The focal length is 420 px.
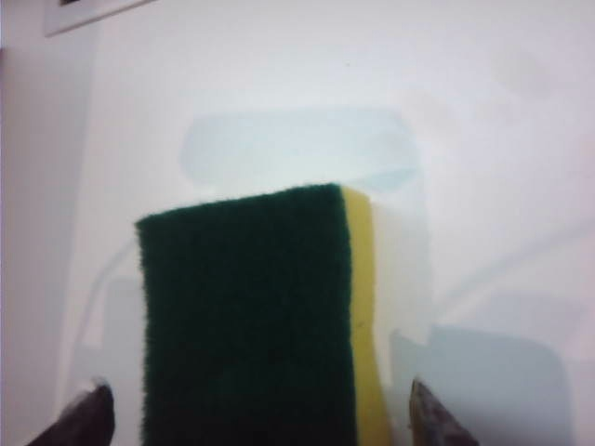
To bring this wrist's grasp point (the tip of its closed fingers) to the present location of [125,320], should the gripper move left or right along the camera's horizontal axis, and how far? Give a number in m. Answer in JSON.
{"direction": "left", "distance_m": 0.064}

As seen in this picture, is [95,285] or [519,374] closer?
[519,374]

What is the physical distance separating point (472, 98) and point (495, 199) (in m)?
0.032

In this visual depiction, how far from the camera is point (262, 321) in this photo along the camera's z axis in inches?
4.58

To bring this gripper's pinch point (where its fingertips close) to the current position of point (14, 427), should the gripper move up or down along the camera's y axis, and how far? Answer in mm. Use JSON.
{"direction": "down", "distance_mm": 60}

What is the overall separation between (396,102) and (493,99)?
0.029m

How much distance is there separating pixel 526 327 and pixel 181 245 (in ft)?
0.331

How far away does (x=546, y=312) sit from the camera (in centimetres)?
11.3

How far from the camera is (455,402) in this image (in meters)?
0.119

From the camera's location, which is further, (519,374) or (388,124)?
(388,124)

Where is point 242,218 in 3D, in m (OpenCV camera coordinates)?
(-0.018, -0.001, 0.122)

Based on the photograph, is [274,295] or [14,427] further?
[14,427]

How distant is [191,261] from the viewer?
128 mm

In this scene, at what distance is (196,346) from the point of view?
125 mm

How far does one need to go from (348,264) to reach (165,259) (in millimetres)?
59

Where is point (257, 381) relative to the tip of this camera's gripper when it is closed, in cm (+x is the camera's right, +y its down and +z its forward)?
(-0.4, 0.6, 2.0)

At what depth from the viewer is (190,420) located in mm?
123

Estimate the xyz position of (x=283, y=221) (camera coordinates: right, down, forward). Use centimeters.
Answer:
(-0.5, 0.0, 11.6)

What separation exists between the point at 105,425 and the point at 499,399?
98 millimetres

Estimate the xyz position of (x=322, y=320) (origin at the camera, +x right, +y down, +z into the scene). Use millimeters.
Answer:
(5, 26, 110)

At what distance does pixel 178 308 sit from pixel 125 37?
137 millimetres

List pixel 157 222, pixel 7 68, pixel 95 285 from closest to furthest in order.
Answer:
pixel 157 222 → pixel 95 285 → pixel 7 68

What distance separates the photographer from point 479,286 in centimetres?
12.0

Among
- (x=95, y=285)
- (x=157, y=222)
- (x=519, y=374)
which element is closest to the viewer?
(x=519, y=374)

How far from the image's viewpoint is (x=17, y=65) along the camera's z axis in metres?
0.231

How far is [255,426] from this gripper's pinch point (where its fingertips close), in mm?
26

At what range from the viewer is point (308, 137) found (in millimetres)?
149
